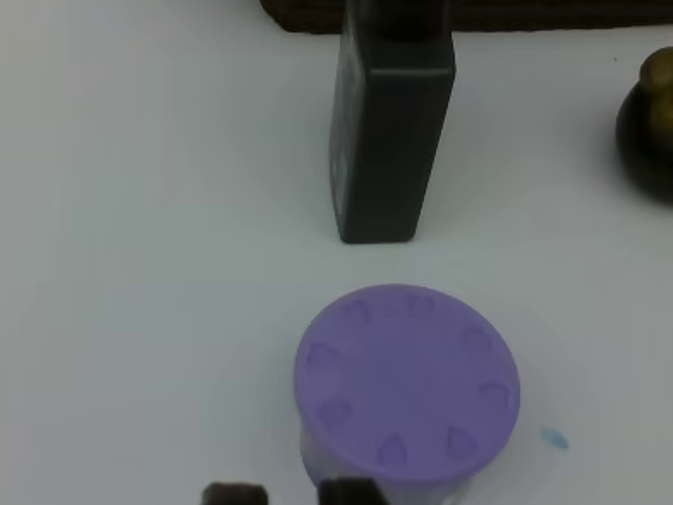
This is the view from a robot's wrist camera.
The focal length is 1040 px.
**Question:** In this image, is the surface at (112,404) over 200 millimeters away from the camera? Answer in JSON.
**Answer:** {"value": true}

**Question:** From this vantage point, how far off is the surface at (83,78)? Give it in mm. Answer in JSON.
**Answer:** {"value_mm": 498}

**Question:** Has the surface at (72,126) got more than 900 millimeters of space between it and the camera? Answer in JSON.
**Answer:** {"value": false}

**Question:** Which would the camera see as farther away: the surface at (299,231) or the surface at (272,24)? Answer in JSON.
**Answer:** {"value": "surface at (272,24)"}

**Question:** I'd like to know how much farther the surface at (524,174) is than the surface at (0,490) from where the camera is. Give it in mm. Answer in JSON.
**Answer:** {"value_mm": 113}

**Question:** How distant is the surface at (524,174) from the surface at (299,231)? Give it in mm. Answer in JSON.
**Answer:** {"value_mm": 109}

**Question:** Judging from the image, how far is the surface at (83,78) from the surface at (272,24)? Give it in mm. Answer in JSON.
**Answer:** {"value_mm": 100}

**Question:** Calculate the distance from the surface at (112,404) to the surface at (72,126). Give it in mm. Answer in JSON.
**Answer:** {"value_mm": 149}

